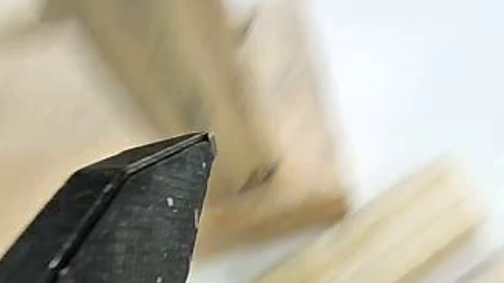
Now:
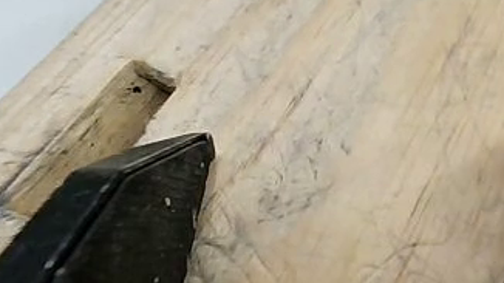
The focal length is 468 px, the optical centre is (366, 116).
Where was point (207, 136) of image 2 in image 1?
on the gripper
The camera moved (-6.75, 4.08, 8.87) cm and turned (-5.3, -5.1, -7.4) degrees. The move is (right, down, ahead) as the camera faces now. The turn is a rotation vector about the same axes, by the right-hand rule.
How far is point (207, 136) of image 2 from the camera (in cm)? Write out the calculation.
Match in image 1: it moves with the camera, so can't triangulate
Estimated depth: about 9.6 cm
